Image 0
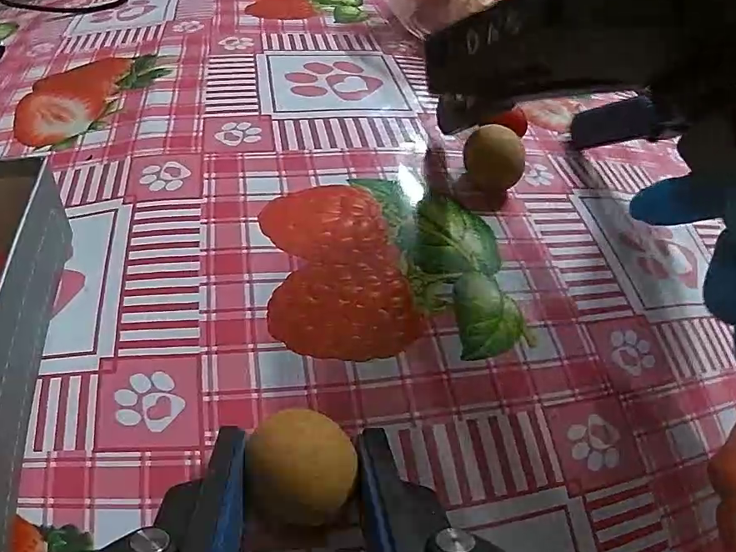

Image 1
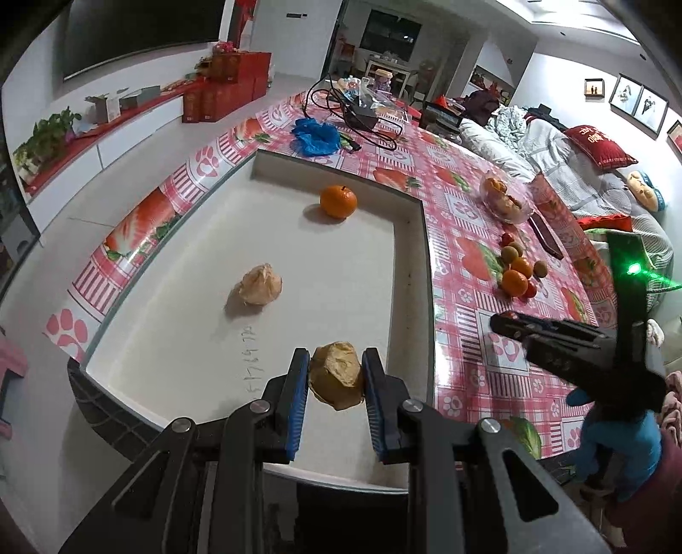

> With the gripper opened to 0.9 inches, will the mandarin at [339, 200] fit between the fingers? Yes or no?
no
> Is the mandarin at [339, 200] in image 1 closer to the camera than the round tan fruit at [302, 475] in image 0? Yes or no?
no
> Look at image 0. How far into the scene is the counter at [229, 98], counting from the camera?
roughly 8.7 inches
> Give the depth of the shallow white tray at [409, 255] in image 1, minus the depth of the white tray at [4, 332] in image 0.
5.8 inches
